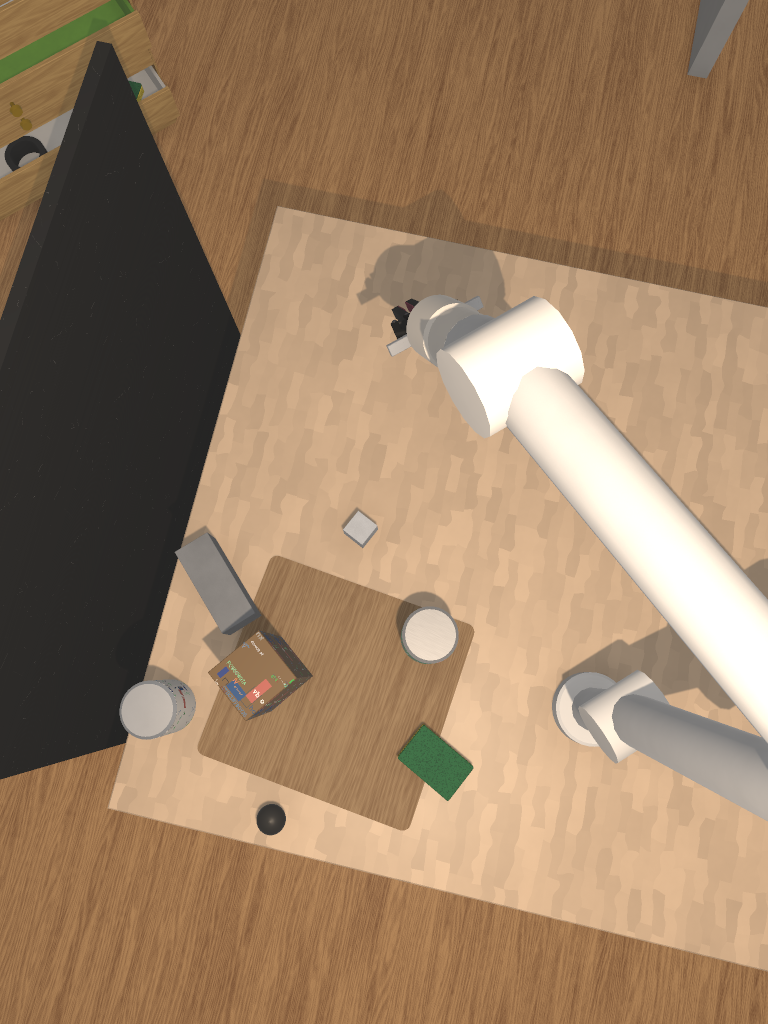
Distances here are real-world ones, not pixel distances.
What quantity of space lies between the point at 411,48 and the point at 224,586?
187.0 cm

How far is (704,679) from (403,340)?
0.699 metres

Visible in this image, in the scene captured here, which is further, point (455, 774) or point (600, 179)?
point (600, 179)

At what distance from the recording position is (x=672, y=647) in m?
1.129

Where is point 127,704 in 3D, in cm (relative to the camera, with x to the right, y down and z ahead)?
(-32.9, 24.7, 101.0)

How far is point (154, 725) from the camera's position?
3.298 feet

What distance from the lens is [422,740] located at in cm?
107.9

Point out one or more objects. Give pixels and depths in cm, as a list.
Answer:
- can [429,635]: 102.3 cm
- ball [271,819]: 105.0 cm

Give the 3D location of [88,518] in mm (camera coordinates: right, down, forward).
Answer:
(-471, 10, 1255)

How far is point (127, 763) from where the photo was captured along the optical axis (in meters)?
1.102

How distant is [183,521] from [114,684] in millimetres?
391

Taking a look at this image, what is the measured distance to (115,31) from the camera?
1.786m

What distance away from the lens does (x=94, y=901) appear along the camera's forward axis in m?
1.820

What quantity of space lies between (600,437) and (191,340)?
1175mm

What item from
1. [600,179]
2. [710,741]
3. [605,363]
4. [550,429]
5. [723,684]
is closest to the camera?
[723,684]

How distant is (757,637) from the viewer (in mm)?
482

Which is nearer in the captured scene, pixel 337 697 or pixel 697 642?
pixel 697 642

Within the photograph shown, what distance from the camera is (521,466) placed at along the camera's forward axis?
1.182 metres
